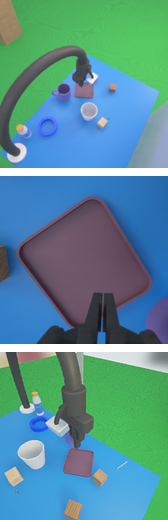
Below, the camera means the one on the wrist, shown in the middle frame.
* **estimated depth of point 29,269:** 21.4 centimetres
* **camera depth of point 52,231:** 20.6 centimetres
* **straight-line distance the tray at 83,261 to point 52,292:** 5.4 centimetres
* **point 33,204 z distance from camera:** 20.5 centimetres
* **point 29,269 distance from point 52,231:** 5.0 centimetres
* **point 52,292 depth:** 22.2 centimetres
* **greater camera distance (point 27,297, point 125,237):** point 27,297
